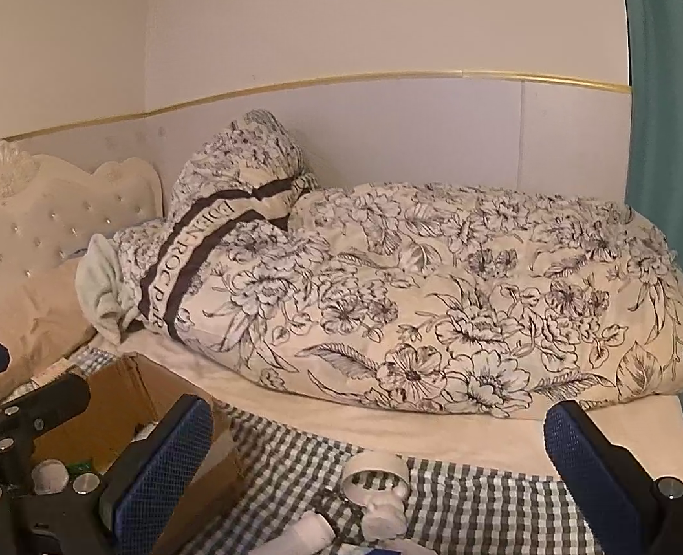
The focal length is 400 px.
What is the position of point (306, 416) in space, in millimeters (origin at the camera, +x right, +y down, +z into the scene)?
(-59, 221, 612)

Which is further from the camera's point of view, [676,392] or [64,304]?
[64,304]

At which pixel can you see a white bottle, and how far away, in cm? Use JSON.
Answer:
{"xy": [294, 543], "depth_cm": 36.3}

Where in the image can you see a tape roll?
(378, 475)

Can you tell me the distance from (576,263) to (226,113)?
4.673ft

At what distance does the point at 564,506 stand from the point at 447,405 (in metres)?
0.235

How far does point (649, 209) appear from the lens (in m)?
0.931

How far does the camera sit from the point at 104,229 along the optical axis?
1.551 m

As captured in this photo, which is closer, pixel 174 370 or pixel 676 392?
pixel 676 392

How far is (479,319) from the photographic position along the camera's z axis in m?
0.591

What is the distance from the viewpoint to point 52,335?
0.752 m

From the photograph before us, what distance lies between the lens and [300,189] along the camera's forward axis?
1116mm

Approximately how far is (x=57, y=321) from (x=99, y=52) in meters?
1.433

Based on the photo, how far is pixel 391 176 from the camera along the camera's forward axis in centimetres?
127.2

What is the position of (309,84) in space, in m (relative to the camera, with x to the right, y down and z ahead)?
(-0.125, -0.681, 1.298)

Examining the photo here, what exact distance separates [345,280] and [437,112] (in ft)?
2.438

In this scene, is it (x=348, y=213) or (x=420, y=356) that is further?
(x=348, y=213)

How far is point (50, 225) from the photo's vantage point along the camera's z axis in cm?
130.9

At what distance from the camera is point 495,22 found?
94.6 cm
